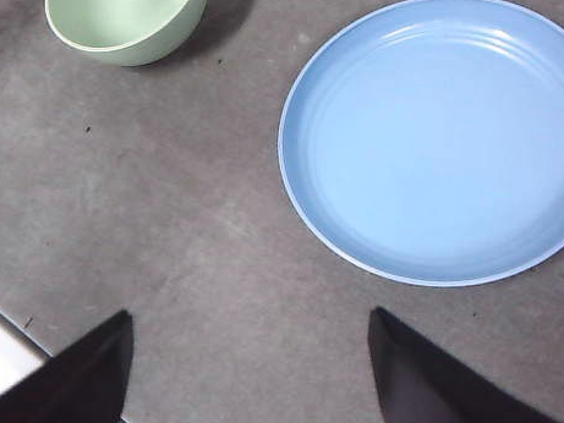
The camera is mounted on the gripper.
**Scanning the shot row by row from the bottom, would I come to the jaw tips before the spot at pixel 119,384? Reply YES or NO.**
NO.

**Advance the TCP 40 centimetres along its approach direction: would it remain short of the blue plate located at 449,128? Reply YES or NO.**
NO.

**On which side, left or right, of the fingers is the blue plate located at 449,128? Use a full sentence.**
The side of the gripper that the blue plate located at 449,128 is on is the right.

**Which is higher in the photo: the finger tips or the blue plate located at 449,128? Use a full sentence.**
The blue plate located at 449,128 is higher in the photo.

